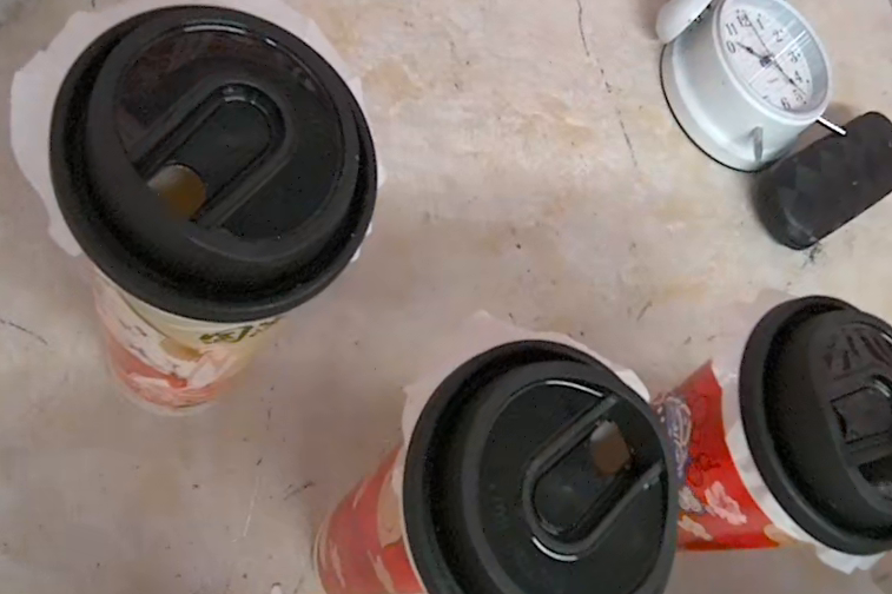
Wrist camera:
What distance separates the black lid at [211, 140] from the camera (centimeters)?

21.4 cm.

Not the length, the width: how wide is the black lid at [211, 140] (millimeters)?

87 mm.

